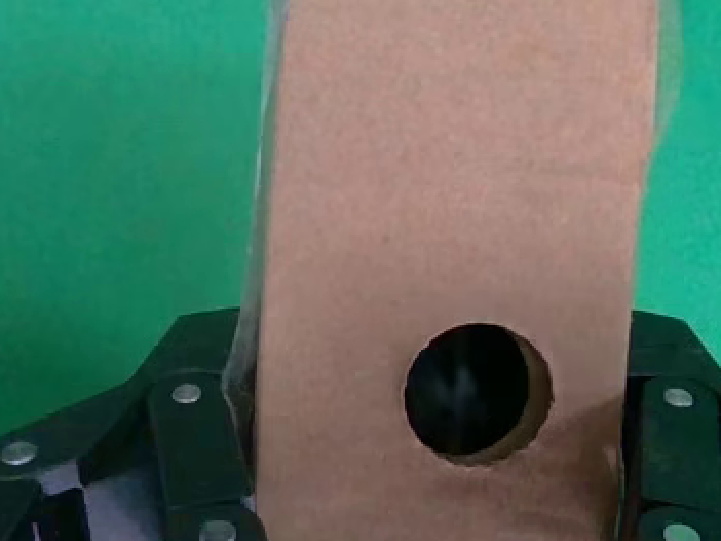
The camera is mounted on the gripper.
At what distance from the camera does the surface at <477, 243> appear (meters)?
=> The camera is 0.119 meters from the surface at <477, 243>.
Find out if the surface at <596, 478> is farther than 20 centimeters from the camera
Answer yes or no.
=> No.
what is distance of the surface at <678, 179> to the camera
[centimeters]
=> Depth: 34.9 centimeters.
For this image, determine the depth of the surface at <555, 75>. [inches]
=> It's roughly 4.6 inches from the lens.
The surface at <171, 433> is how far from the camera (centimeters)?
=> That's 11.3 centimeters.
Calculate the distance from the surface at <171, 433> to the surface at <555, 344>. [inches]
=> approx 2.0 inches
